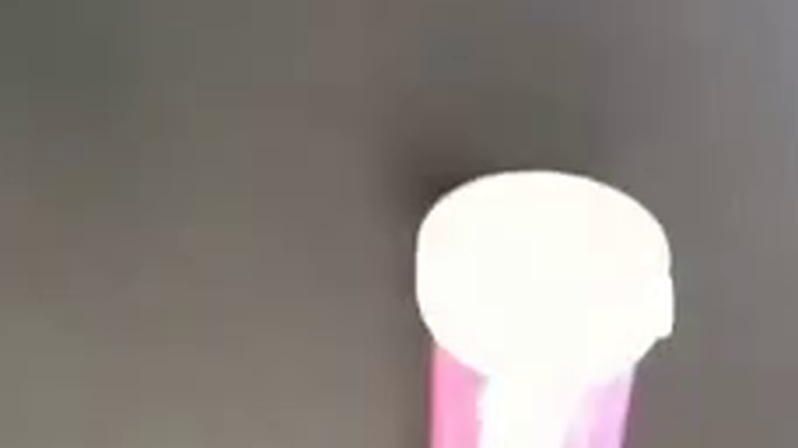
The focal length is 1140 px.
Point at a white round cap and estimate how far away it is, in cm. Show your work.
Location: (547, 299)
Opposite edges: (418, 276), (670, 276)
Span in pixels = 670 - 418 = 252 px
Physical span ~ 2.8 cm
Depth = focal length * physical span / span in pixels = 1140 * 2.8 / 252 = 12.7 cm
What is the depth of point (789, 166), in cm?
14.2
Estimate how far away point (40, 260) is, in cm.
12.5
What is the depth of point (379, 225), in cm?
13.3
